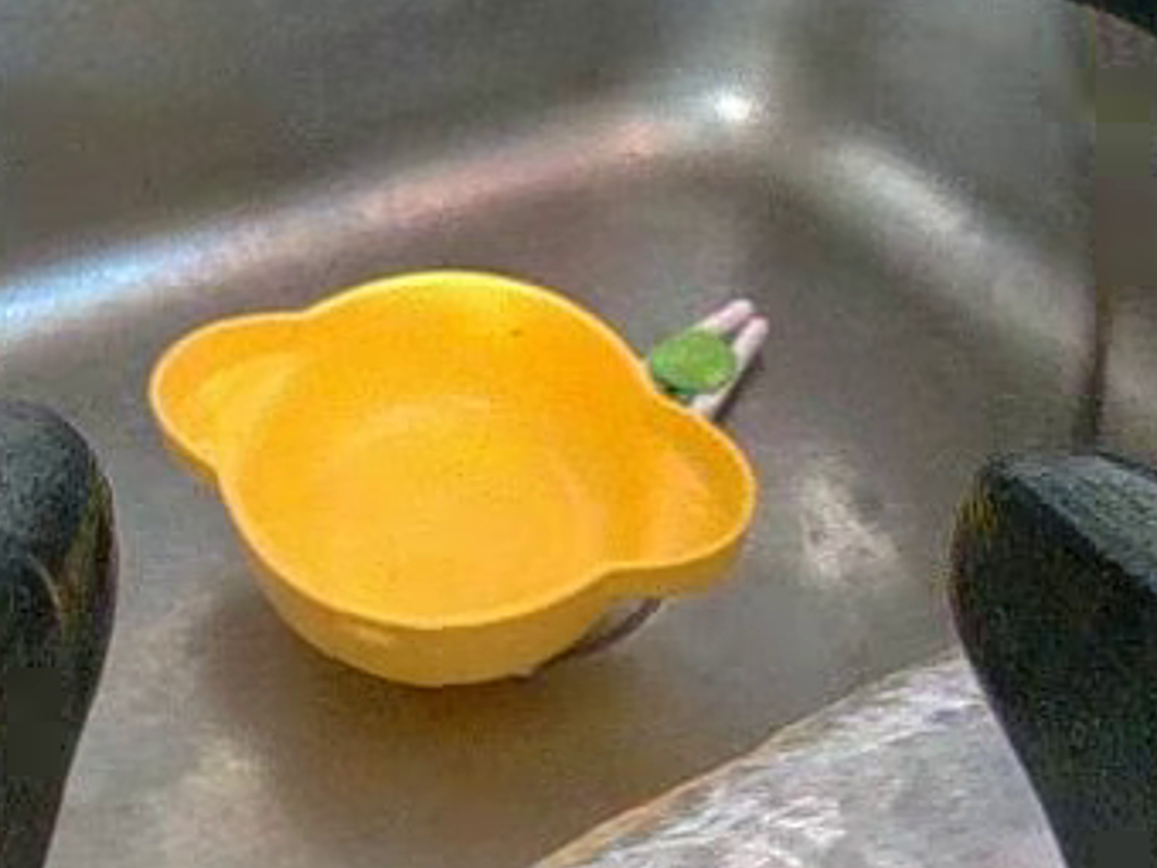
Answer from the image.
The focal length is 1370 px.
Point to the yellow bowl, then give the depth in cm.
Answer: [454, 468], 34.2 cm
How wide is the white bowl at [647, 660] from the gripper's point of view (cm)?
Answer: Not found.
